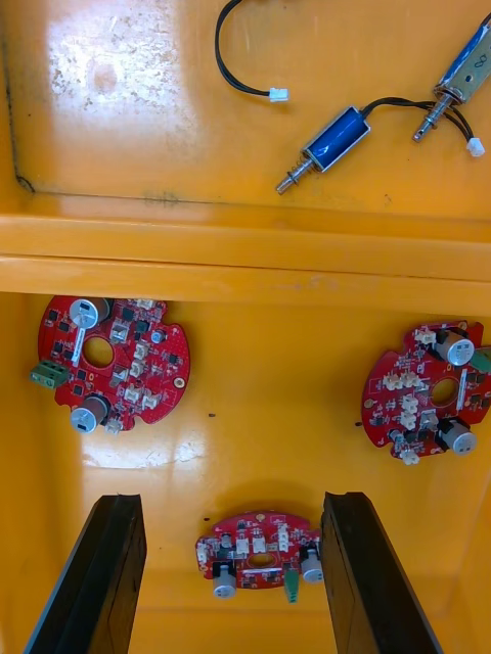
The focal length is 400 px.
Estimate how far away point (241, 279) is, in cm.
16.0
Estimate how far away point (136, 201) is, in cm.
20.9
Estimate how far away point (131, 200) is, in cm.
21.0
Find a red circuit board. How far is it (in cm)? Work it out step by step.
Position in the image: (263, 534)
Endpoints: (196, 550), (299, 550)
Span in the image = 299 - 196 = 103 px
Actual span: about 7.1 cm
Depth = focal length * actual span / span in the image = 400 * 7.1 / 103 = 27.6 cm
